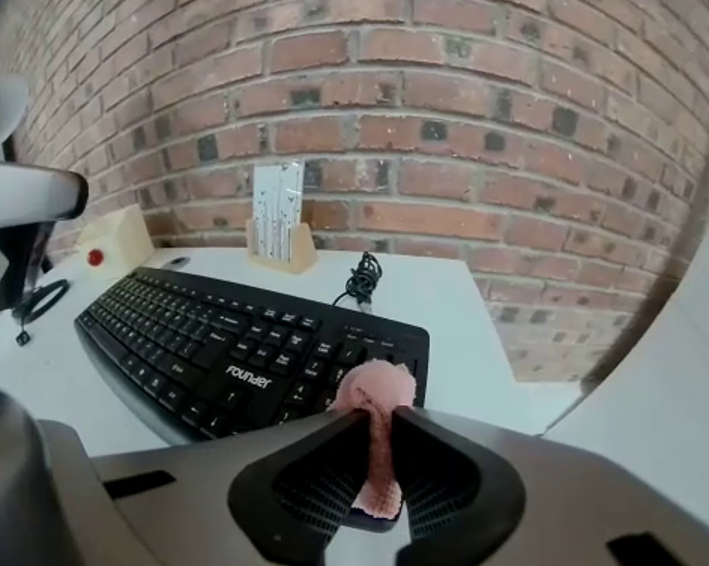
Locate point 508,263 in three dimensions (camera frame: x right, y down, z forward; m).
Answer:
(0.263, -0.037, 0.335)

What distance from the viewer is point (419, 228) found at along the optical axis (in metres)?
0.336

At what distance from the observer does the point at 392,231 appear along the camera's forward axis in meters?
0.347

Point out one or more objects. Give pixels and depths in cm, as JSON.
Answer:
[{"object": "cloth", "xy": [371, 391], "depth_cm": 10.3}]

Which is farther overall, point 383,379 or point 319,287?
point 319,287

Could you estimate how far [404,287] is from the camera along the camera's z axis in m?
0.265

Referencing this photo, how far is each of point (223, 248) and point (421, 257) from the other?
0.347 metres

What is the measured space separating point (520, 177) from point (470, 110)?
0.394 ft

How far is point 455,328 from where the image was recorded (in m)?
0.203

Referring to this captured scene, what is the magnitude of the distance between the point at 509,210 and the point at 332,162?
27.5 cm

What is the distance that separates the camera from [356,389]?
104 millimetres

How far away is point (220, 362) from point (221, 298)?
84mm

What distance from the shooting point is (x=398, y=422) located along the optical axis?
91 millimetres

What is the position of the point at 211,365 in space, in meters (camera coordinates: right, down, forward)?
(-0.110, 0.061, 0.154)

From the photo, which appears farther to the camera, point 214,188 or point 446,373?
point 214,188

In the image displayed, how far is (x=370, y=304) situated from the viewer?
0.229 meters

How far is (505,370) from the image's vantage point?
0.512 feet

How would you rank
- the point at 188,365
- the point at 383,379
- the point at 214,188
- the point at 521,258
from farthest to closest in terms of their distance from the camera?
the point at 214,188
the point at 521,258
the point at 188,365
the point at 383,379
